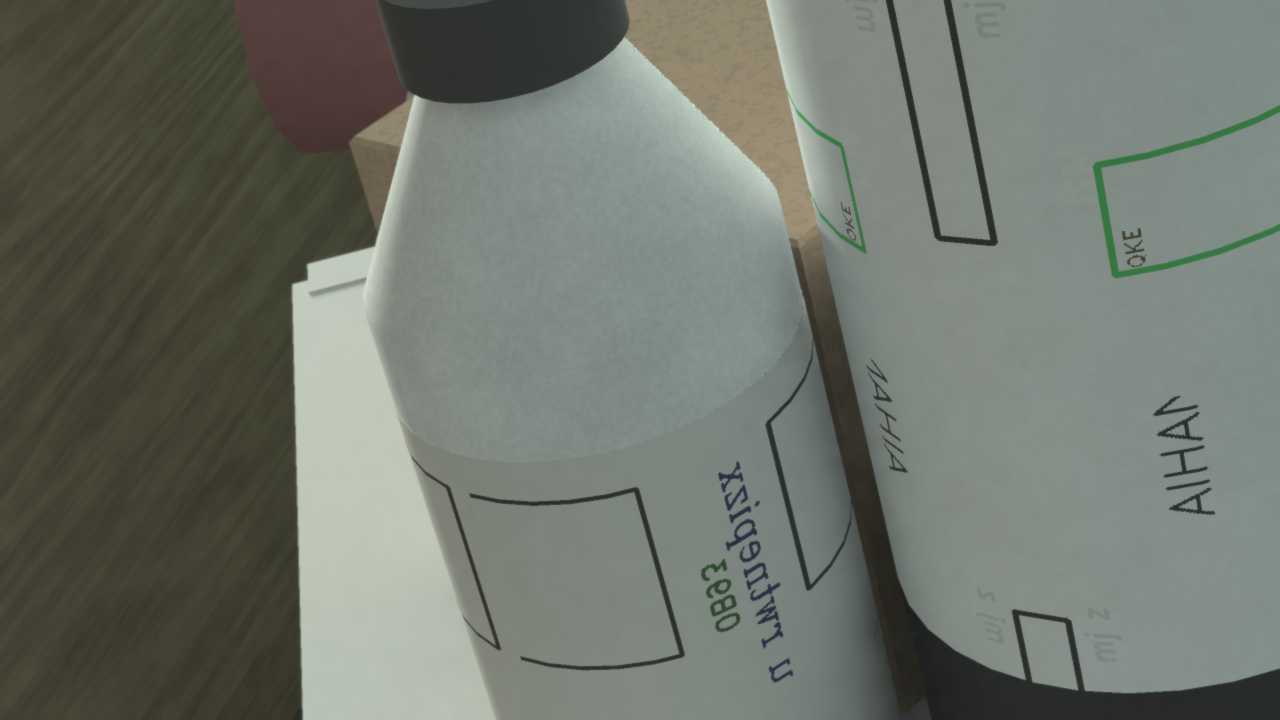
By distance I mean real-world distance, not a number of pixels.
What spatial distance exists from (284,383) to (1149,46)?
101.8 centimetres

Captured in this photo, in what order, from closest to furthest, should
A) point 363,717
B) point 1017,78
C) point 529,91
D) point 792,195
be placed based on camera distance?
point 1017,78
point 529,91
point 792,195
point 363,717

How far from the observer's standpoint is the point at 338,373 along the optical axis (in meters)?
0.58

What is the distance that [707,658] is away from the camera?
39.6 cm

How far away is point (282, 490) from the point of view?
132.7 cm

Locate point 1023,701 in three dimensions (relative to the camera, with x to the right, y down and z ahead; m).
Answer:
(0.050, 0.045, 0.395)

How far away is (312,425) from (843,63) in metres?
0.24

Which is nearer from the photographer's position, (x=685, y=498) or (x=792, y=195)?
(x=685, y=498)

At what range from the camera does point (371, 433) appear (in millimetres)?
562

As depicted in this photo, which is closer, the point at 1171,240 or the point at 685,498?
the point at 1171,240

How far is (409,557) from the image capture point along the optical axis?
0.52 m

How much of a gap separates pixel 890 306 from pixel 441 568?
0.17m

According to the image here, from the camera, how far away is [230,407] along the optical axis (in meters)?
1.29

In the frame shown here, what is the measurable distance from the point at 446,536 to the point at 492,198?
2.09 inches

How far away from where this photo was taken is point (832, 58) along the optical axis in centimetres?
35.4

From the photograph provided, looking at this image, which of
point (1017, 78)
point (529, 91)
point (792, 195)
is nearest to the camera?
point (1017, 78)

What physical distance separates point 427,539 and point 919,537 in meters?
0.15

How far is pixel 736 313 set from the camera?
1.241 feet

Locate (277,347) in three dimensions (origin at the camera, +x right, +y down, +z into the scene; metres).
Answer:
(-0.159, -0.005, 1.326)

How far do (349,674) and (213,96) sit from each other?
810mm

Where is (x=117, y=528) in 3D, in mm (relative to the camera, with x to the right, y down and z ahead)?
(-208, 67, 1200)

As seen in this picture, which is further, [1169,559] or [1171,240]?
[1169,559]

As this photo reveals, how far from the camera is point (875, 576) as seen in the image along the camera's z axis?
44.2 cm
